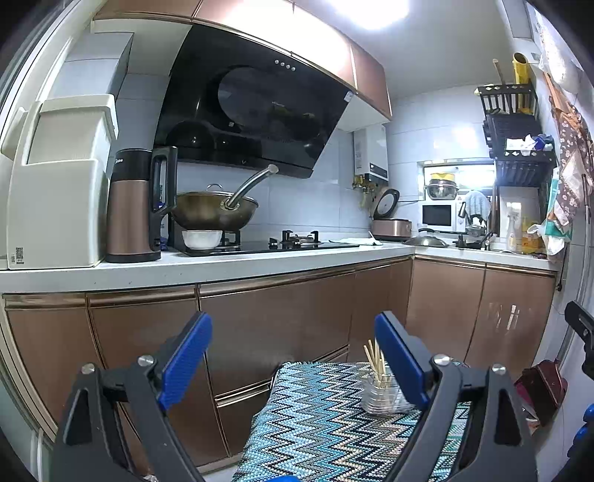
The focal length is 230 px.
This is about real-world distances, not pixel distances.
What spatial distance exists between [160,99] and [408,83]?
6.168 ft

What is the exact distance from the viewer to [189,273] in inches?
17.73

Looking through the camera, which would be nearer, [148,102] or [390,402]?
[390,402]

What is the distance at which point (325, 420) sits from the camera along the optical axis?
407 mm

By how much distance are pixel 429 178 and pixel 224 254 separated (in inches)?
68.98

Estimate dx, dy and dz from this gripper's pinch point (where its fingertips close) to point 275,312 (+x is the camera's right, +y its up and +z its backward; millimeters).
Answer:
(-51, -136, -481)

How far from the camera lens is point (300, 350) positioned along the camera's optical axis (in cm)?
69.1

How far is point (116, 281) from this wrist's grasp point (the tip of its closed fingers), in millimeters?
413

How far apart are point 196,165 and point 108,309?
32.12 inches

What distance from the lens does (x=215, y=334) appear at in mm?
503

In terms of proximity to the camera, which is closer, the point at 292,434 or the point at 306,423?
the point at 292,434

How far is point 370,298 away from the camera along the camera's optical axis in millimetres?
926

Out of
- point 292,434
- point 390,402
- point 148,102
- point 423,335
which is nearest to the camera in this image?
point 292,434

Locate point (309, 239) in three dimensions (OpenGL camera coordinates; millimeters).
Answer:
(71, 49, -1042)

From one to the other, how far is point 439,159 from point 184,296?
1.955 meters

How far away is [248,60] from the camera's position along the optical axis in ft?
2.174

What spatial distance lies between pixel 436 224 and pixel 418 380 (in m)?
1.813

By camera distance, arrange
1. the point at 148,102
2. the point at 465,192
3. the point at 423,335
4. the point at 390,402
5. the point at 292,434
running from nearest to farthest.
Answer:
the point at 292,434 → the point at 390,402 → the point at 148,102 → the point at 423,335 → the point at 465,192

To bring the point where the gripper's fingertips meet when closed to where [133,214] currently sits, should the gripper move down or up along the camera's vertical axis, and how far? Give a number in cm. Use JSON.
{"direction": "up", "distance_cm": 11.2}

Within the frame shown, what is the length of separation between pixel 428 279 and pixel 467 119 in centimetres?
138.3

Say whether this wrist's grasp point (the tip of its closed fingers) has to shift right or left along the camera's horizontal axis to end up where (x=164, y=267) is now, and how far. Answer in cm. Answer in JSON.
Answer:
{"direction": "left", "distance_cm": 26.6}

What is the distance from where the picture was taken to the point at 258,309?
1.887ft

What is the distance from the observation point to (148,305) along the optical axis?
0.397m

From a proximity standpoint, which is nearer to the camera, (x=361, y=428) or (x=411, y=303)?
(x=361, y=428)

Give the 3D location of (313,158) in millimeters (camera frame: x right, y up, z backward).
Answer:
(112, 528, -1243)

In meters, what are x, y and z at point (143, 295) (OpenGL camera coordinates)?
(-0.309, -0.094, -0.390)

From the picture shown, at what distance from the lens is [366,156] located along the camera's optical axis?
1.570 metres
